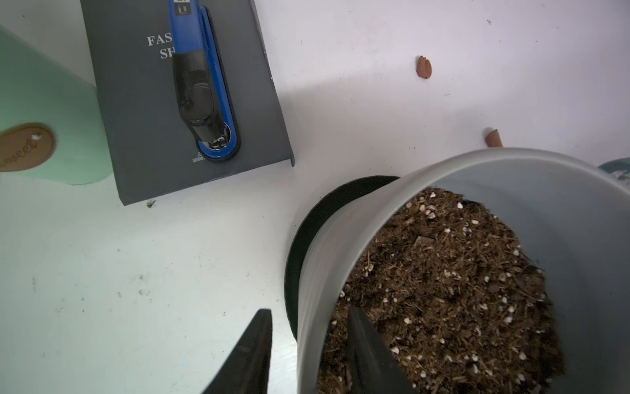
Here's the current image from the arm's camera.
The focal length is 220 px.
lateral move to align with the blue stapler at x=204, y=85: left by 8.3 cm
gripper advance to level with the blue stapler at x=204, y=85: 12.6 cm
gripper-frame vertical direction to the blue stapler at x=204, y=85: up
